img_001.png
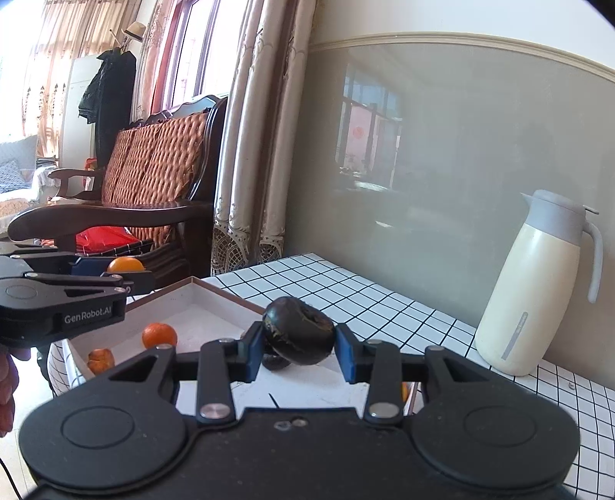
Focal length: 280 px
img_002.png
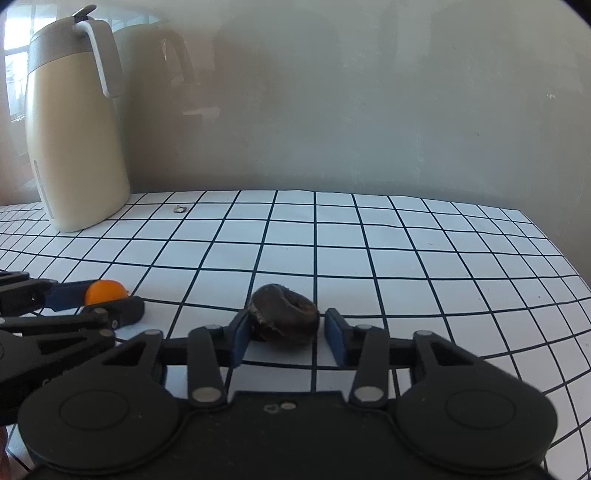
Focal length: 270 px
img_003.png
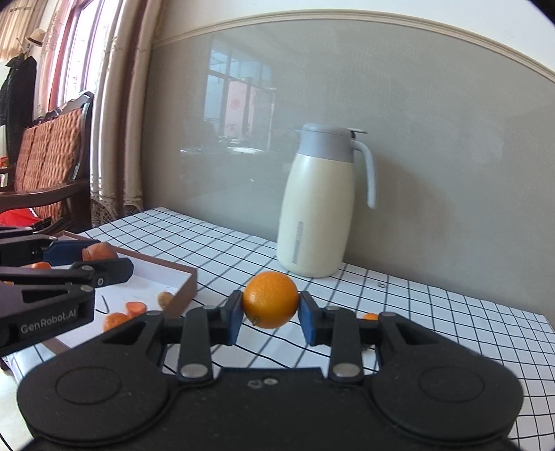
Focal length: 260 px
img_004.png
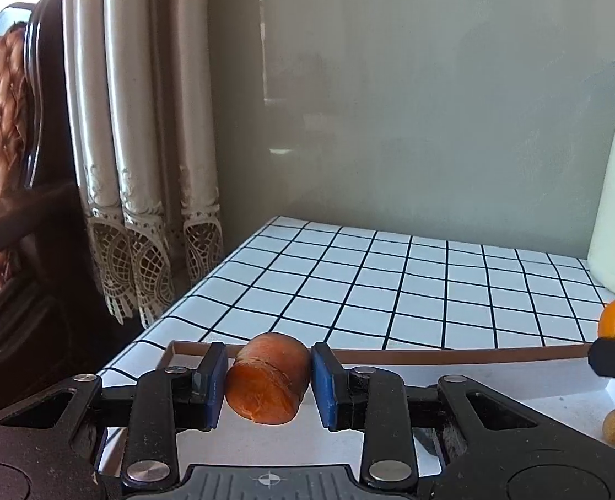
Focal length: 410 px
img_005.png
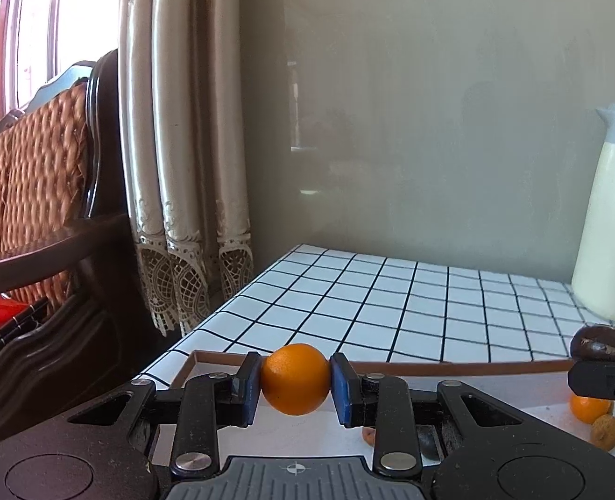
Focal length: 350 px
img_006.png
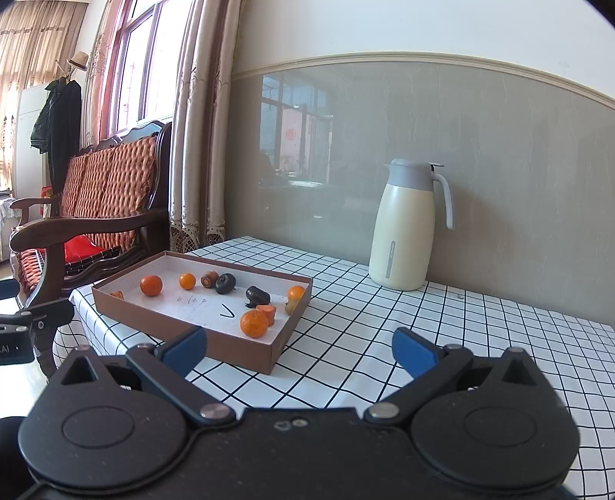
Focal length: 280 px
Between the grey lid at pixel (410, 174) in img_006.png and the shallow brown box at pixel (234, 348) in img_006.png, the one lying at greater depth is the grey lid.
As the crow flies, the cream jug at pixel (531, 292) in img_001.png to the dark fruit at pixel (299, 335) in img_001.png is 361 mm.
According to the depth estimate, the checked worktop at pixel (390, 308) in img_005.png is 378 mm from the camera.
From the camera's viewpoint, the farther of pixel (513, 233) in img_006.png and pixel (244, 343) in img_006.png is pixel (513, 233) in img_006.png.
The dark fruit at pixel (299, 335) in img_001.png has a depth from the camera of 125 mm.
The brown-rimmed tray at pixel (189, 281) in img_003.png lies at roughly 348 mm from the camera.
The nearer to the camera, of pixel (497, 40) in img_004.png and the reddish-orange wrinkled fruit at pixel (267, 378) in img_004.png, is the reddish-orange wrinkled fruit at pixel (267, 378) in img_004.png.
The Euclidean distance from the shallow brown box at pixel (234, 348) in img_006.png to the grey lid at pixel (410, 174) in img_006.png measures 454 mm.
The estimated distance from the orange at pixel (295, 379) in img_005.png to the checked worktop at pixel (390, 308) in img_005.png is 270 mm.
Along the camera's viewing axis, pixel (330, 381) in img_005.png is 132 mm out.
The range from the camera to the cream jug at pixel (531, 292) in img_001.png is 298 mm.
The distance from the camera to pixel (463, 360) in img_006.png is 75 mm.
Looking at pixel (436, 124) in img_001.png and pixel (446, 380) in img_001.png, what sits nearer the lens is pixel (446, 380) in img_001.png.
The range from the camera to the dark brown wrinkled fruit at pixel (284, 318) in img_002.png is 127 mm.
